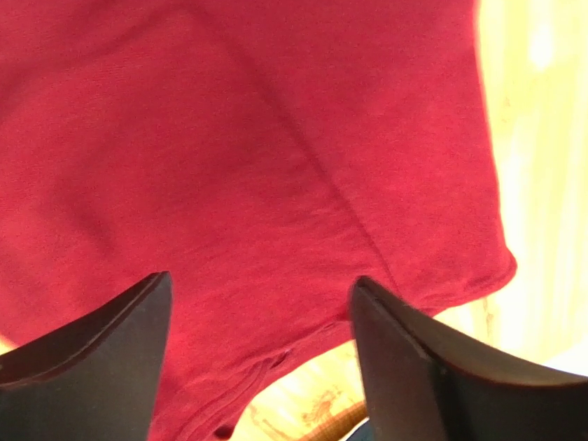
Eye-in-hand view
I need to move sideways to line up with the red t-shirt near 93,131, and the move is 2.3 in to the left.
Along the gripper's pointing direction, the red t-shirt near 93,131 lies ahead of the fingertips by 1.8 in.
